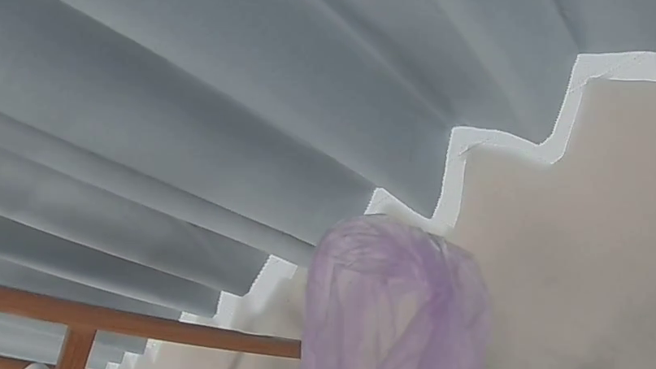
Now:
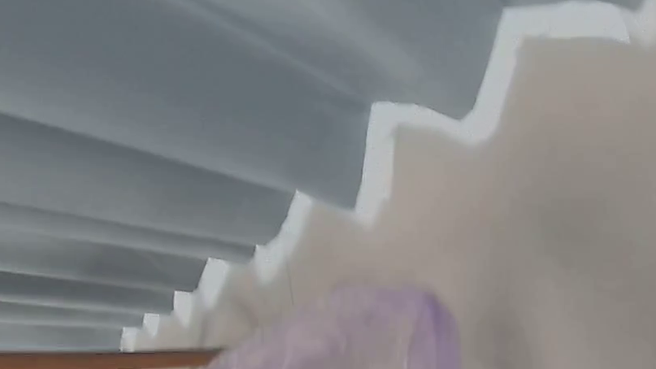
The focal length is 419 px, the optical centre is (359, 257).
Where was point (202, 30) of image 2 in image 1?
[332, 31]
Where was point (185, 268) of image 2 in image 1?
[244, 266]
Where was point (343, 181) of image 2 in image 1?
[425, 189]
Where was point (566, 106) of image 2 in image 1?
[629, 137]
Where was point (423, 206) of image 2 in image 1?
[496, 218]
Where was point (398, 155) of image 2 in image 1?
[469, 176]
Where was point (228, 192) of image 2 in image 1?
[311, 190]
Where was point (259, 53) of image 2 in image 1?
[373, 62]
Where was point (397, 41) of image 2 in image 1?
[505, 62]
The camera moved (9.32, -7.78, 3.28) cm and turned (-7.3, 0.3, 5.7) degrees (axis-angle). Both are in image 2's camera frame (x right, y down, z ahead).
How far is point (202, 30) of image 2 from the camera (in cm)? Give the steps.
In image 1: (332, 31)
Lens distortion: too large to triangulate
Depth by eye ≈ 36.4 cm
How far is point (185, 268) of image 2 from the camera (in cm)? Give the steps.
In image 1: (244, 266)
Lens distortion: too large to triangulate
Depth by eye ≈ 75.2 cm
